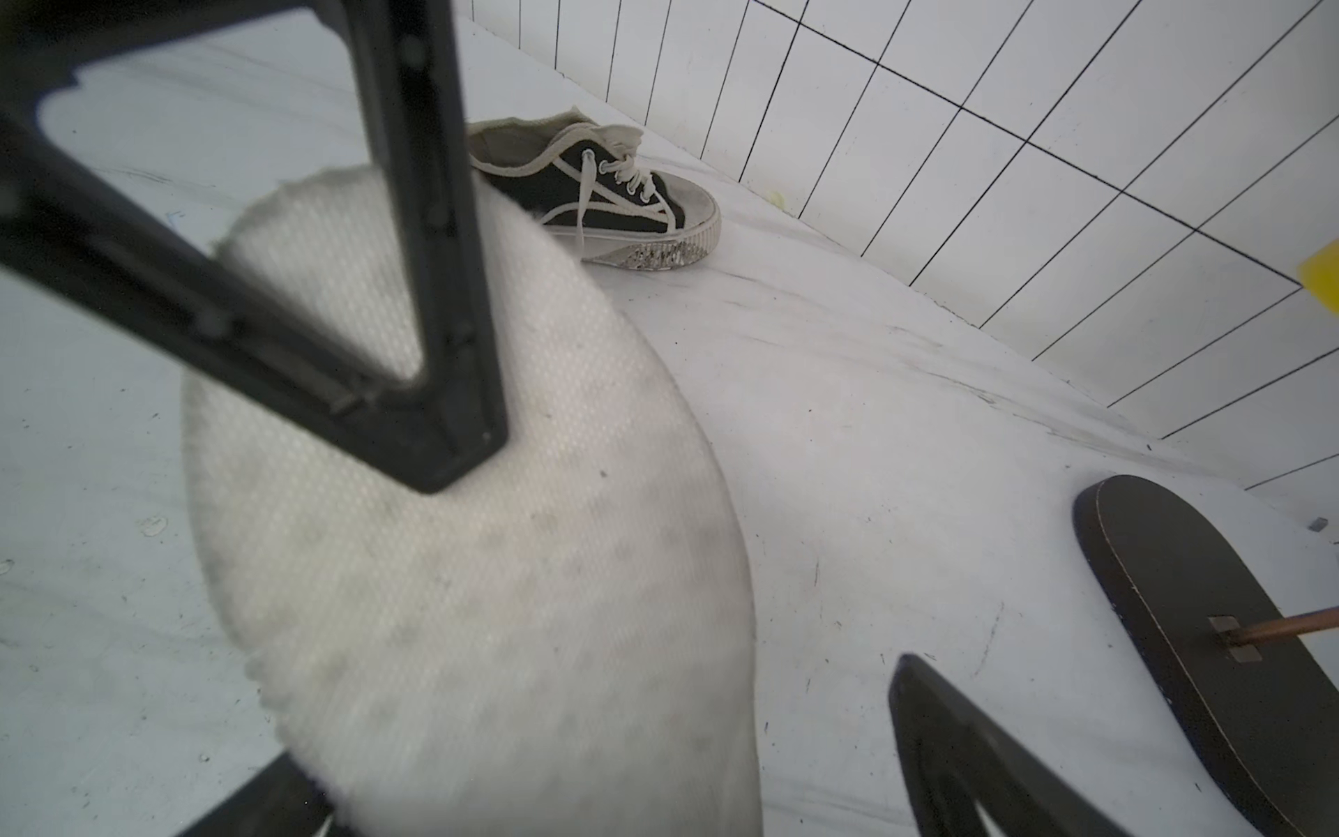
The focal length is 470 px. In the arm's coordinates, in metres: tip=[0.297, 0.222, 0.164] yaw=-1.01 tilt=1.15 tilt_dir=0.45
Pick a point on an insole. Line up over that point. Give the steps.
Insole: at (471, 580)
Going straight down, the gripper lands at: (571, 758)
Error right in the picture ~ -0.035 m
Error up in the picture ~ 0.006 m
Picture right, in the arm's axes = (cos(yaw), sin(yaw)) = (cos(-1.01), sin(-1.01)) = (0.532, -0.847)
Picture up, in the arm's axes = (-sin(yaw), cos(yaw)) = (0.847, 0.532)
Move = error right * picture right + error up * picture up = -0.035 * (0.532, -0.847) + 0.006 * (0.847, 0.532) = (-0.014, 0.033) m
Goal = tip + move = (0.297, 0.222) + (-0.014, 0.033) = (0.283, 0.255) m
Distance to move = sqrt((-0.014)**2 + 0.033**2) = 0.036 m
Lined up already (within 0.02 m)? 0.036 >= 0.02, so no
